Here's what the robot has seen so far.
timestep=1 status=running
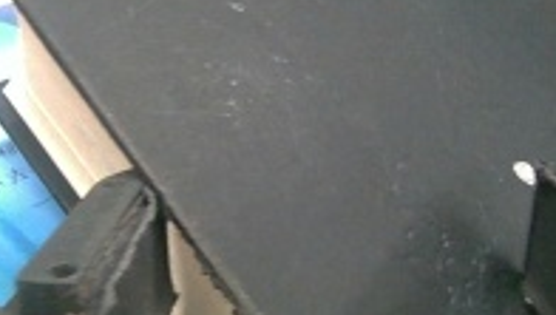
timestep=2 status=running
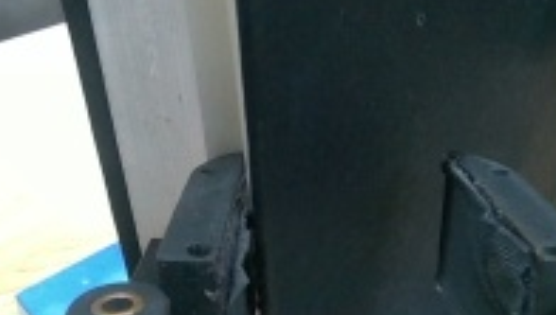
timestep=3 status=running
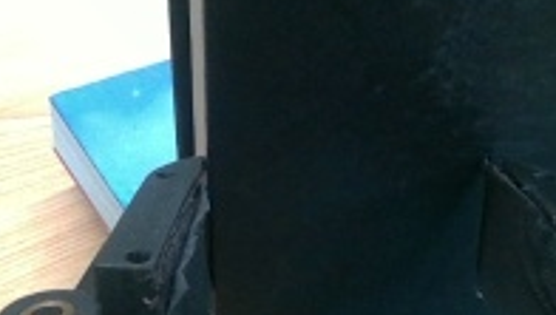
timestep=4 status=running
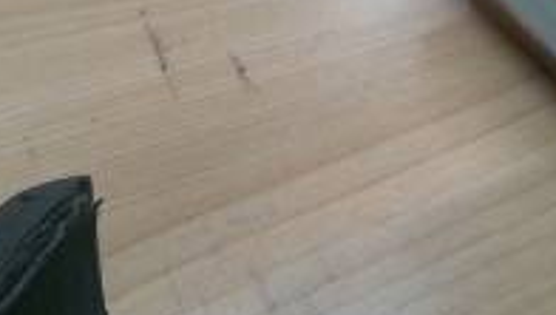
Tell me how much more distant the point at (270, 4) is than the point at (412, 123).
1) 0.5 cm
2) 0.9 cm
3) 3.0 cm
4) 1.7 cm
3)
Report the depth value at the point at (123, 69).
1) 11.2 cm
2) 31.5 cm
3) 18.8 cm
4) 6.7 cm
3)
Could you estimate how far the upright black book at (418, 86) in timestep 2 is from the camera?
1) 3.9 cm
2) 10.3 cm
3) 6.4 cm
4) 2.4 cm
2)
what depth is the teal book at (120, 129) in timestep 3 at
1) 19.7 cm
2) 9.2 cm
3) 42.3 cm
1)
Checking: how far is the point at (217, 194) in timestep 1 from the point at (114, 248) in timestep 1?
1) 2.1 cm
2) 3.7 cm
1)
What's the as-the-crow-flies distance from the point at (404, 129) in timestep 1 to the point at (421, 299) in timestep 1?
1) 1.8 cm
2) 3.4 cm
2)
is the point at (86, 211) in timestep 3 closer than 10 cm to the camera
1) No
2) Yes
1)
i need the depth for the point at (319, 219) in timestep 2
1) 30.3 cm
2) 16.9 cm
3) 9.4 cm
3)
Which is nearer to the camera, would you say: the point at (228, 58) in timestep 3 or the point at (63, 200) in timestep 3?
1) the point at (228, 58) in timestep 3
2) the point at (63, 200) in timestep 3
1)
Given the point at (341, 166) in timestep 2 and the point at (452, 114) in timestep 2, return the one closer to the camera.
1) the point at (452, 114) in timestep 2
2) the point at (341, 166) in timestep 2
2)
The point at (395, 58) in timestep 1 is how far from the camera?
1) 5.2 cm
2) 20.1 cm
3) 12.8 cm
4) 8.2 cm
3)
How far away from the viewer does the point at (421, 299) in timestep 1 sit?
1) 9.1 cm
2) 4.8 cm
1)
